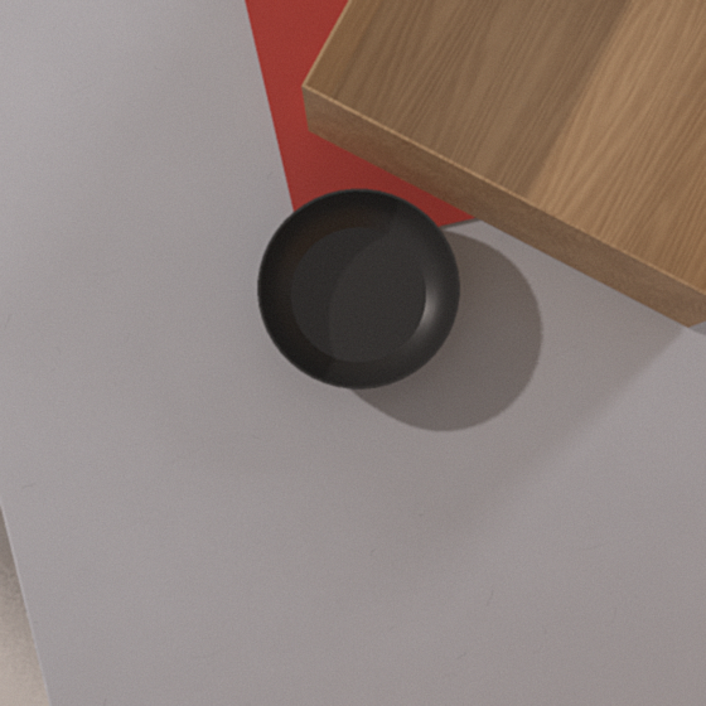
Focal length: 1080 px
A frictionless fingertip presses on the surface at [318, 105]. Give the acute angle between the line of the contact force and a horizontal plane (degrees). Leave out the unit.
0

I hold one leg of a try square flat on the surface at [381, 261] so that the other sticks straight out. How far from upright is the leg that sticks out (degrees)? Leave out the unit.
0

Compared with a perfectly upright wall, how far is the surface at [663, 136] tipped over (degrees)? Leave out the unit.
90

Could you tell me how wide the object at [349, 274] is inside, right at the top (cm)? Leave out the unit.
11

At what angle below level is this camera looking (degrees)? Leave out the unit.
85

